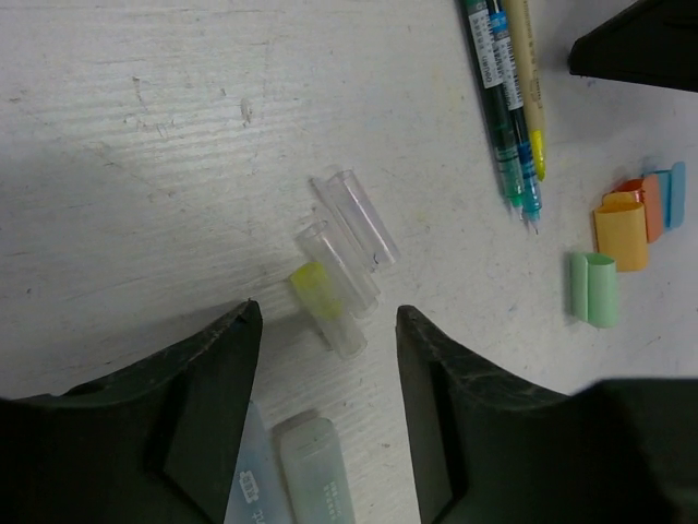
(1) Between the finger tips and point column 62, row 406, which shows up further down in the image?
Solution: Point column 62, row 406
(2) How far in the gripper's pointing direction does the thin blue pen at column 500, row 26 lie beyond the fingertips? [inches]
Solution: Approx. 4.4 in
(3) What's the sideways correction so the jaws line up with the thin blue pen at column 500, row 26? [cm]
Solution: Right: 7.2 cm
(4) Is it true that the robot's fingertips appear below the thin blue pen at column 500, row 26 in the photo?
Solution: Yes
